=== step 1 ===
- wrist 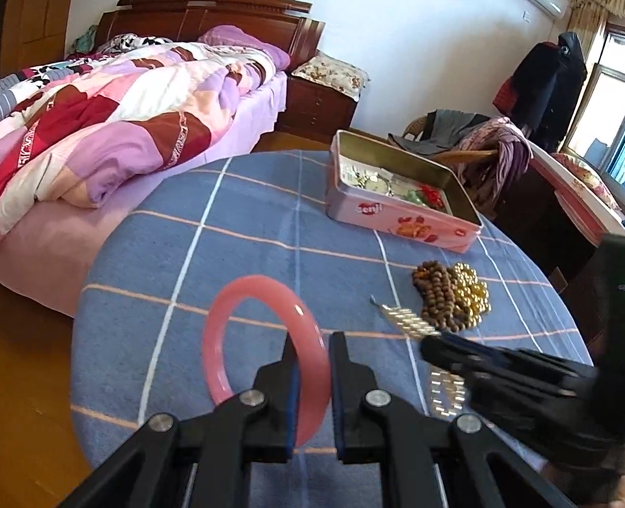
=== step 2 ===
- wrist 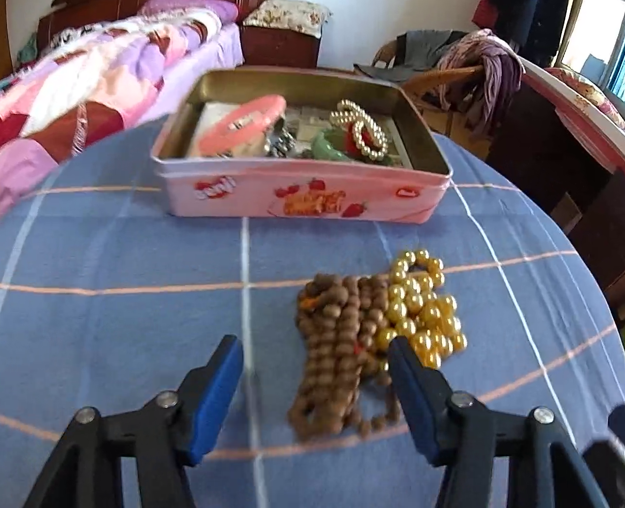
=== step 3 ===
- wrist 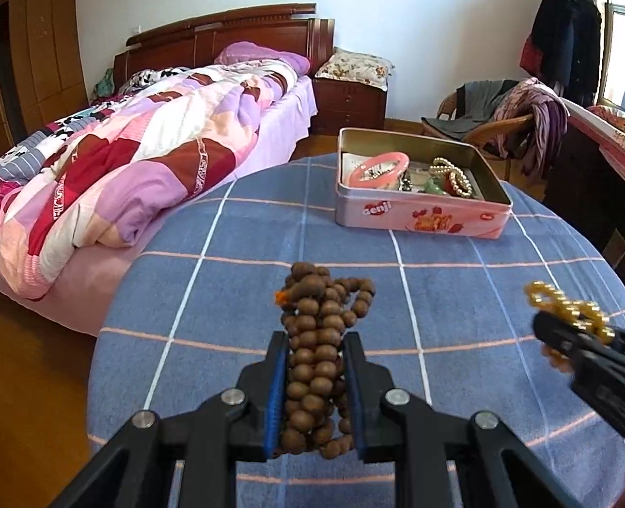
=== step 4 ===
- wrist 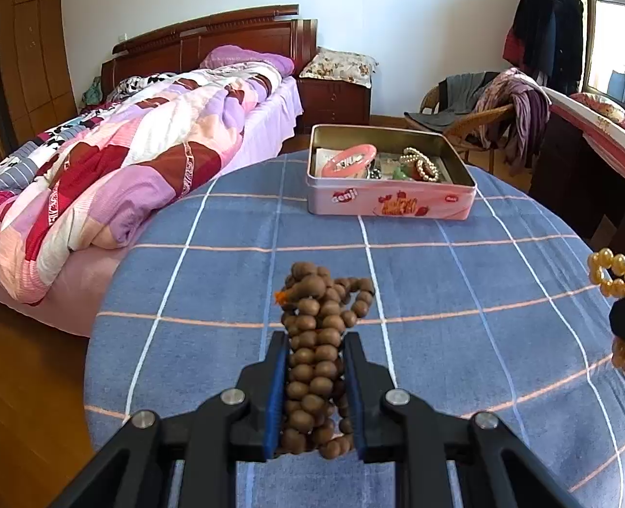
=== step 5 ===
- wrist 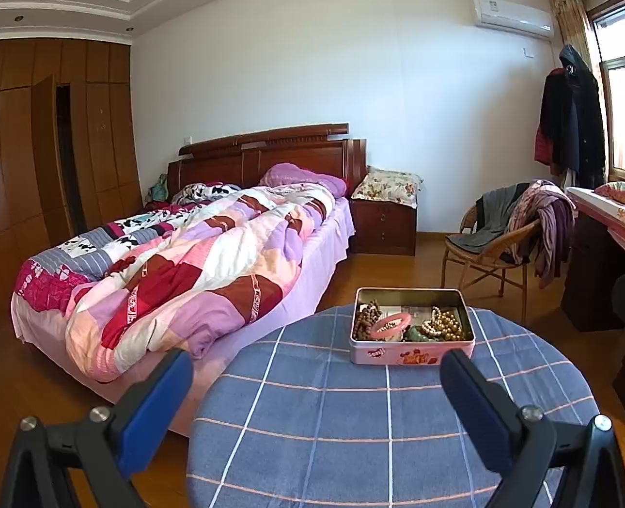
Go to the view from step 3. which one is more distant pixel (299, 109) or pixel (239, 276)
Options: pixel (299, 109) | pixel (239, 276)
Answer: pixel (299, 109)
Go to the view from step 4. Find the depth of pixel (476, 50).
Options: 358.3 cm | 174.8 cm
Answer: 174.8 cm
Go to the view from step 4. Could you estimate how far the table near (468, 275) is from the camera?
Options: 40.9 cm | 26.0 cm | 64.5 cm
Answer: 26.0 cm
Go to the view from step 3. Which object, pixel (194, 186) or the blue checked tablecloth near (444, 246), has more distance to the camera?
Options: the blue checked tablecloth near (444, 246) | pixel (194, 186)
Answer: pixel (194, 186)
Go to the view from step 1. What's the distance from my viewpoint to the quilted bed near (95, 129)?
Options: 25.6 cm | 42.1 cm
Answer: 42.1 cm
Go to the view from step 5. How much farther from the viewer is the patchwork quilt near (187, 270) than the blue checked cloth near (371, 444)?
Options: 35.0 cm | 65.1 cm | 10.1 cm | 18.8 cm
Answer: 65.1 cm
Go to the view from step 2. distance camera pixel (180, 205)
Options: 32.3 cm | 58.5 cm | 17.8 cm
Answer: 17.8 cm
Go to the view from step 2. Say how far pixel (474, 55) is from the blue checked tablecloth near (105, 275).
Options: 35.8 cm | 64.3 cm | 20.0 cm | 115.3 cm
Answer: 115.3 cm
